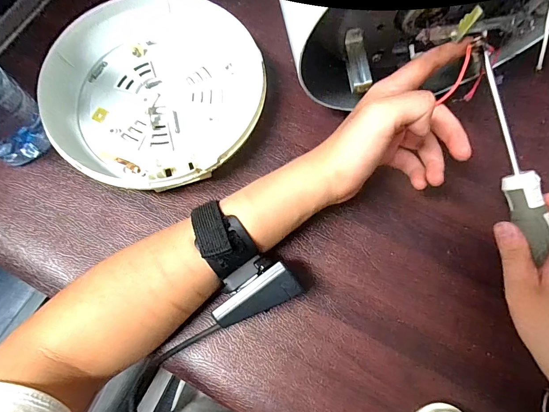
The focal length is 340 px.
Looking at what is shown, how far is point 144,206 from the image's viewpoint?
12.44 inches

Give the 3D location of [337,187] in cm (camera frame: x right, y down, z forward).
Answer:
(4.5, -1.3, 24.7)

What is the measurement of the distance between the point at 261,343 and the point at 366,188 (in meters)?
0.17

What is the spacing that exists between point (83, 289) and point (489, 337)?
12.52 inches

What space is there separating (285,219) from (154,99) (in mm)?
196

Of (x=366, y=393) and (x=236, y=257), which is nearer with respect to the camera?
(x=236, y=257)

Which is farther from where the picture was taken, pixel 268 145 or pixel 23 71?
pixel 23 71

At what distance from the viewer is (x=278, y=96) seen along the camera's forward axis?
35.2 centimetres

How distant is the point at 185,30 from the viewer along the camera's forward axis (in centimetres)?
37.2

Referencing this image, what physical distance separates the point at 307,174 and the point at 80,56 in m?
0.27

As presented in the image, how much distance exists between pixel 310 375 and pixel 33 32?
0.47 metres

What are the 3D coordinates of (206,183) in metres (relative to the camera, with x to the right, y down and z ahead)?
(-0.065, -0.021, 0.325)

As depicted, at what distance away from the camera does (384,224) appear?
314mm

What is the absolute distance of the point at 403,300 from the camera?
11.45 inches

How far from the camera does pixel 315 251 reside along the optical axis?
305 mm

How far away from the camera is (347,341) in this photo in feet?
0.92

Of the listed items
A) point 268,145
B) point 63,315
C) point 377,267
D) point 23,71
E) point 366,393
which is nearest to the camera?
point 63,315

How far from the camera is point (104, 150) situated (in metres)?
0.33

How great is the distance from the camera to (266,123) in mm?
347

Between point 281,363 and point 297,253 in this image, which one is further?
point 297,253

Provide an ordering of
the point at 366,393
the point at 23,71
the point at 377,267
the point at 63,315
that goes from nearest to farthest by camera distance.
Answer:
the point at 63,315
the point at 366,393
the point at 377,267
the point at 23,71

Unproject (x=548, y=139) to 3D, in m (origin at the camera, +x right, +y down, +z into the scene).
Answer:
(0.272, -0.066, 0.352)

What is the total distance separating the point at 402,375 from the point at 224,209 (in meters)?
0.20
